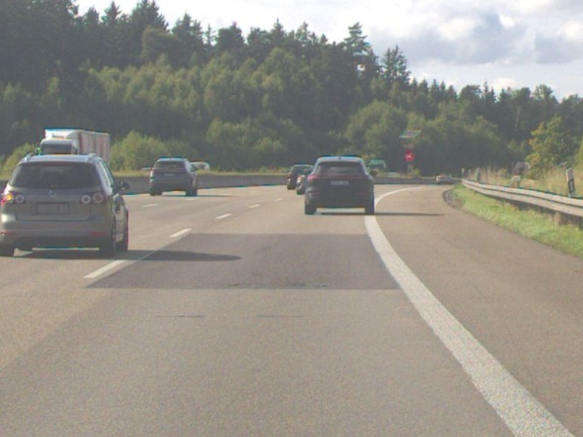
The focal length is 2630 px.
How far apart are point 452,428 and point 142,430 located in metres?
1.76

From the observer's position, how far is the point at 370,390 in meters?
17.3

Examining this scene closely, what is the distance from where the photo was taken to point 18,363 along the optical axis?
1915cm

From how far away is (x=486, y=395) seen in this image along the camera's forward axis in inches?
646

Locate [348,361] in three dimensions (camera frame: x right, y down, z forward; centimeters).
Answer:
(43, 105, 1955)

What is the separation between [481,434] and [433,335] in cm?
782

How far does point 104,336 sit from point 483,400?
236 inches

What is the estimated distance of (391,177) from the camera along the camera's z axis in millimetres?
71597

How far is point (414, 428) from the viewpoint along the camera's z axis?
14.9m

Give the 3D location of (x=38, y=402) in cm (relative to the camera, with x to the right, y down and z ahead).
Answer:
(-157, 114, 1637)

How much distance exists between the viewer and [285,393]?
17.0m

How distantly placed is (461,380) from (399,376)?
562 millimetres

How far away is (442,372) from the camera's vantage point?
18798 millimetres

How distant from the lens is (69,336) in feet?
72.1

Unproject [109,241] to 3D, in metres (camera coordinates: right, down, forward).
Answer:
(-2.57, 0.31, 37.15)

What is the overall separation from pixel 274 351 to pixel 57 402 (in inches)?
167

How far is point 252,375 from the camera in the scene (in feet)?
60.3
